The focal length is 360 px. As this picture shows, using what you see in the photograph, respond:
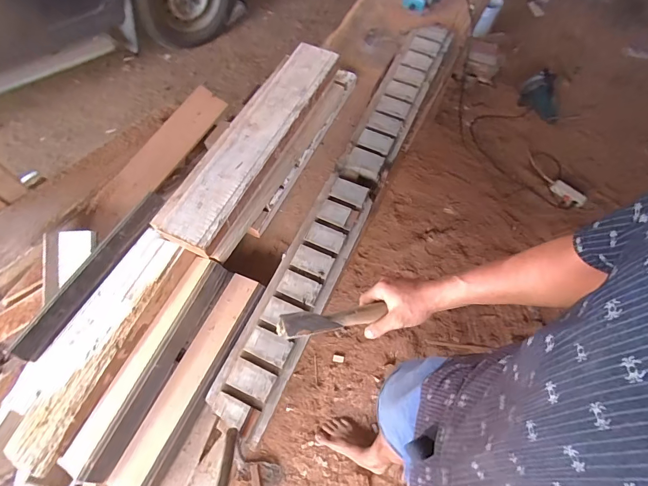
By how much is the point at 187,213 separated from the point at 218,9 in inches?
85.17

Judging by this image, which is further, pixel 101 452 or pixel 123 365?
pixel 123 365

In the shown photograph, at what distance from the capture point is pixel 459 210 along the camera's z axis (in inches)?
66.65

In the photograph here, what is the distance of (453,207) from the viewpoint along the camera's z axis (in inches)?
66.97

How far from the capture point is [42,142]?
1.930 meters

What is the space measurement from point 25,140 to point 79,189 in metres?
1.292

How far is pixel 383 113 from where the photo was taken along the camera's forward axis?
100.1cm

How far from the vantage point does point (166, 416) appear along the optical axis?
68.8 centimetres

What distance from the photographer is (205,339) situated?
74.8 centimetres

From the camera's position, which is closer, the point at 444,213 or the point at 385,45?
the point at 385,45

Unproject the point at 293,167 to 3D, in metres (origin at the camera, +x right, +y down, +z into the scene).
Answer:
(-0.078, -0.194, 0.935)

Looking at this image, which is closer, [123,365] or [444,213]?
[123,365]

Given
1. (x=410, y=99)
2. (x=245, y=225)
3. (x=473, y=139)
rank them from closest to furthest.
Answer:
(x=245, y=225), (x=410, y=99), (x=473, y=139)

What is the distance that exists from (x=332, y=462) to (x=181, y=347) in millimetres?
803

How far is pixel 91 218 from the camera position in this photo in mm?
1006

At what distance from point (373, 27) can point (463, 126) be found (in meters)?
0.883

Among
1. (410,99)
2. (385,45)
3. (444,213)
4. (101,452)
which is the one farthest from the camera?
(444,213)

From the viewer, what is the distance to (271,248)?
35.31 inches

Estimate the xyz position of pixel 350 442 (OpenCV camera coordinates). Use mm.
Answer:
(90, 677, 1236)

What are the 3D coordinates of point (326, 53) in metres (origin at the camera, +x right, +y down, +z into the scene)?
(0.006, -0.456, 0.876)

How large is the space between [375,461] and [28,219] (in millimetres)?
1242

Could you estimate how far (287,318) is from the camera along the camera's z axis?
523mm

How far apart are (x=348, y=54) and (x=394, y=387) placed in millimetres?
1001
